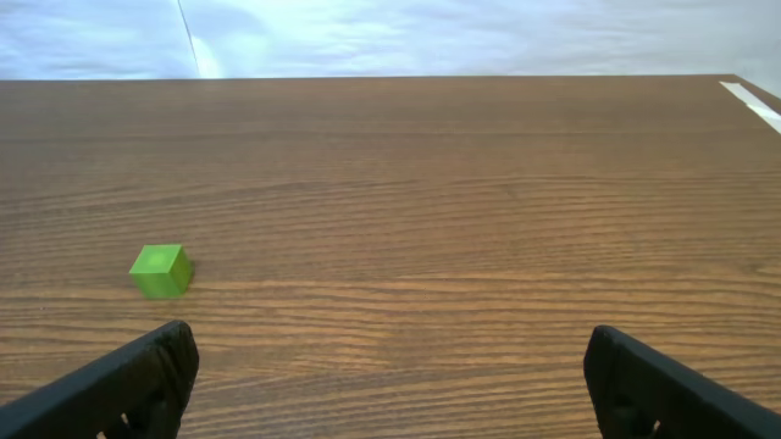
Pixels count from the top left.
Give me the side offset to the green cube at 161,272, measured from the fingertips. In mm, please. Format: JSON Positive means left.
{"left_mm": 155}
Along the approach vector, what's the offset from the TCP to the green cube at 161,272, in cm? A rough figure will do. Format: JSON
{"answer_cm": 14}
